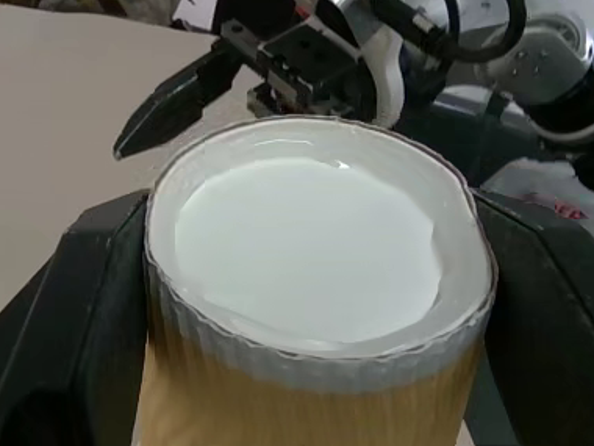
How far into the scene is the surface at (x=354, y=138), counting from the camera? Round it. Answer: 4 inches.
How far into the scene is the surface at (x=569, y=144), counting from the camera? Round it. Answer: 15 inches.
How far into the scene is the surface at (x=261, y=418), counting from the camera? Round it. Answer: 3 inches.
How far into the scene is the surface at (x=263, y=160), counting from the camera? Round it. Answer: 4 inches.
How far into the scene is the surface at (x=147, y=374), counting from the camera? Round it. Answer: 4 inches.
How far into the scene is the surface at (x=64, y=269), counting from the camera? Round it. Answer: 3 inches.
